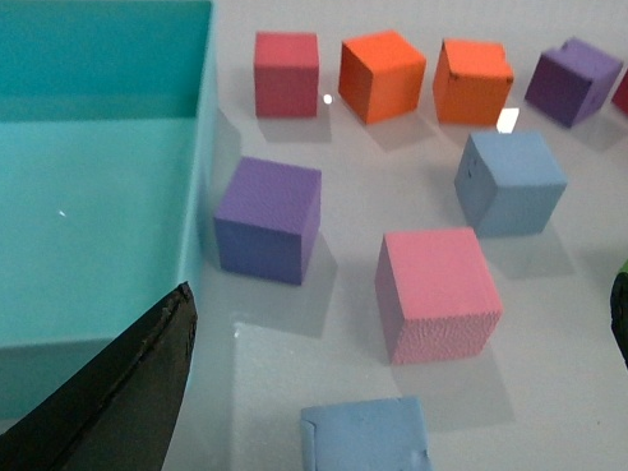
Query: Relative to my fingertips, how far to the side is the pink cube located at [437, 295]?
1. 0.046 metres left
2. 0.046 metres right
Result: 2. 0.046 metres right
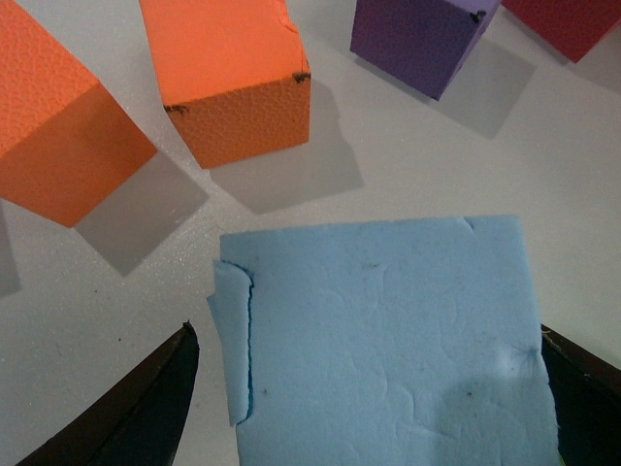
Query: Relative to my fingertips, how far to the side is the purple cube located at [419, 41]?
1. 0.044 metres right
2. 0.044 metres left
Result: 1. 0.044 metres right
